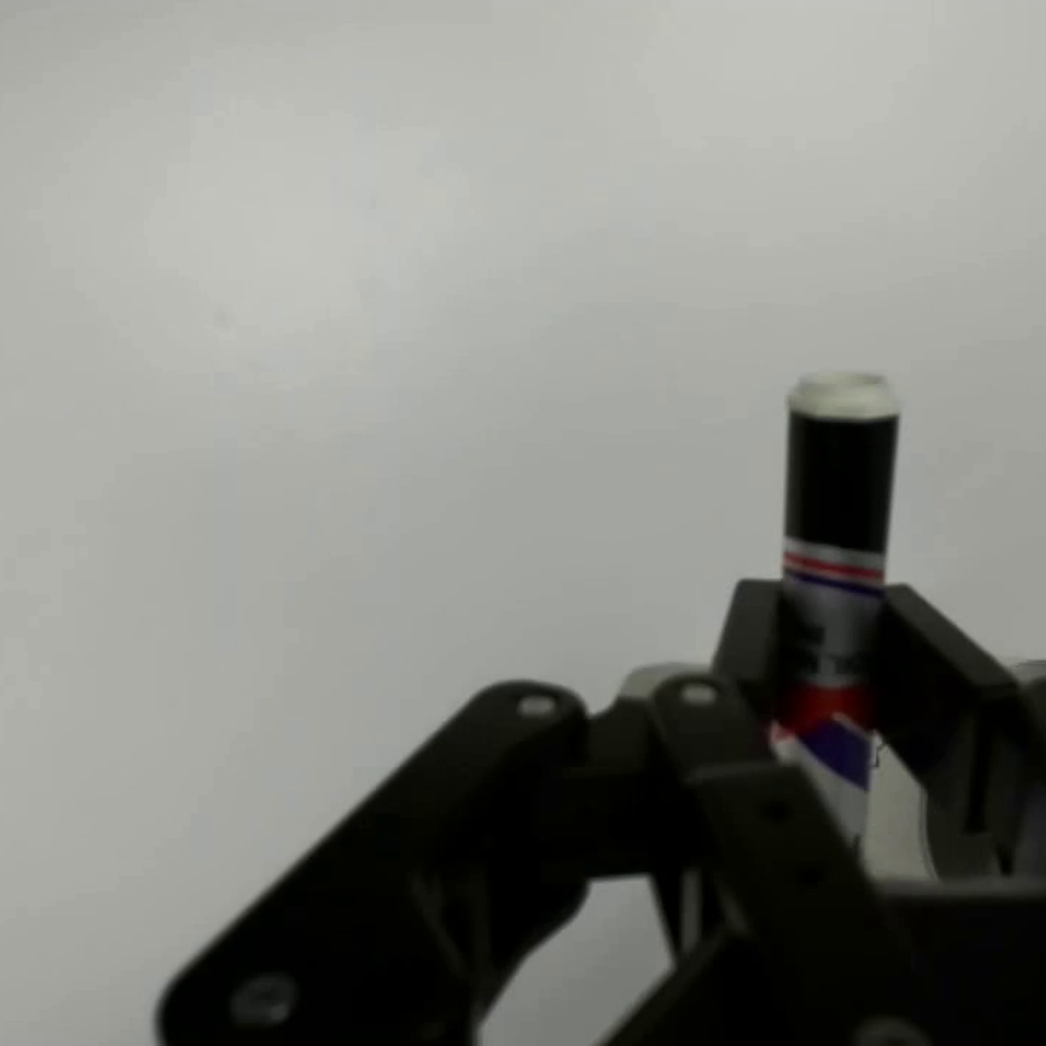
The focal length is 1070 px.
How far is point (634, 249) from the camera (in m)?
0.413
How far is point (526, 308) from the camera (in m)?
0.399
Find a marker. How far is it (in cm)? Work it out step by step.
Pixel: (841, 404)
Edges: (784, 607), (878, 612)
Span in the image = √((878 − 784)² + (612 − 607)²) = 94 px
Real span ≈ 1.4 cm
Distance = focal length × real span ÷ span in the image = 1070 × 1.4 ÷ 94 = 15.9 cm
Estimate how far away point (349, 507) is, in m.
0.377
